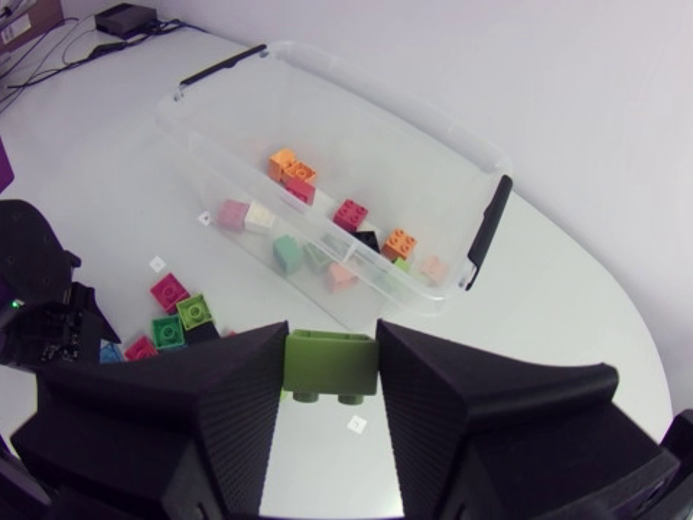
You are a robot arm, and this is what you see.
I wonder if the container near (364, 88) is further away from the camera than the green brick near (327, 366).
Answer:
yes
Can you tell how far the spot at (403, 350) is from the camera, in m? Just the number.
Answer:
0.079
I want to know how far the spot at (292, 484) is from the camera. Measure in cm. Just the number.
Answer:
26.0
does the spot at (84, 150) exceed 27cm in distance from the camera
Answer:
yes
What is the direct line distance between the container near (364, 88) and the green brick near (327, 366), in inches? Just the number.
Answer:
11.4
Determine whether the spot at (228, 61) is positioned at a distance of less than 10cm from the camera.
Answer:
no
